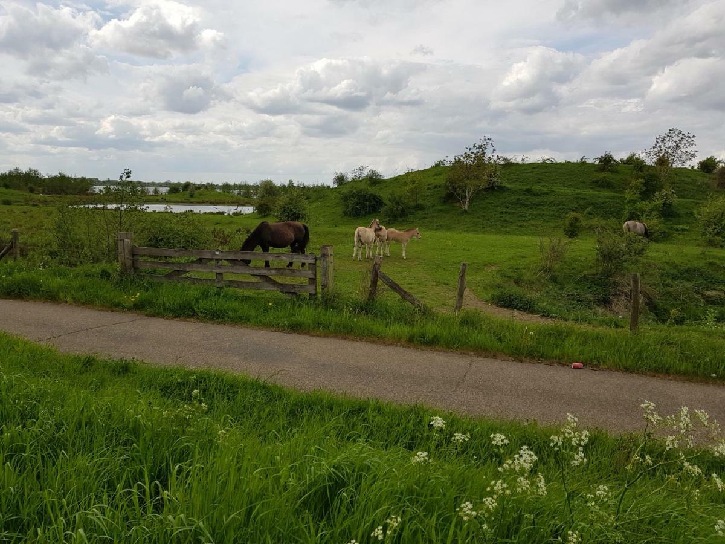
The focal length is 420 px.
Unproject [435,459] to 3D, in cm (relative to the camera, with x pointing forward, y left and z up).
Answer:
(353, -61, -156)

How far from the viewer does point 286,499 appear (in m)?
2.55

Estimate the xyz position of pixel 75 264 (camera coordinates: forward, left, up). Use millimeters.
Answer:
(14242, 9636, 253)

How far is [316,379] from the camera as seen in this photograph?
6418 millimetres

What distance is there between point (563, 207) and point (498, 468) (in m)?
43.1

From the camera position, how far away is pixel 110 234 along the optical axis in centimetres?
1484

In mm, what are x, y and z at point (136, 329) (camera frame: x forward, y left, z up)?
(8484, 4509, -1153)

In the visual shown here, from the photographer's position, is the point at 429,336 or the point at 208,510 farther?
the point at 429,336

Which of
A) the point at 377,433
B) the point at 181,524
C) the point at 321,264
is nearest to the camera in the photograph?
the point at 181,524

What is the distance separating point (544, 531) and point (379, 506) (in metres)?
0.92

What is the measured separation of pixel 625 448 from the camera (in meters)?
4.59

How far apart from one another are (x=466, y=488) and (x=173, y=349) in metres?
6.08

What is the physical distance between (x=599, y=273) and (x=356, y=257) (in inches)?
447

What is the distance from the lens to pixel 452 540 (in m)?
2.32

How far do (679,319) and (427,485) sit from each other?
643 inches

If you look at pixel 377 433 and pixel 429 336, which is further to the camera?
pixel 429 336

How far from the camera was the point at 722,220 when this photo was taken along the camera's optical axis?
77.5ft

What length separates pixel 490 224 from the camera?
3869 cm

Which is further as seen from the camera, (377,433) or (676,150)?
(676,150)

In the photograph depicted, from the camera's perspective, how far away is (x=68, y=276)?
1163 cm

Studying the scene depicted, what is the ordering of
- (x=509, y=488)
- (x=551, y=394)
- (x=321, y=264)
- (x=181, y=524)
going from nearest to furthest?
(x=181, y=524), (x=509, y=488), (x=551, y=394), (x=321, y=264)

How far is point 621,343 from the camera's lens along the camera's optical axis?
25.6 ft

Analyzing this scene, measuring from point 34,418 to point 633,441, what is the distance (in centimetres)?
593
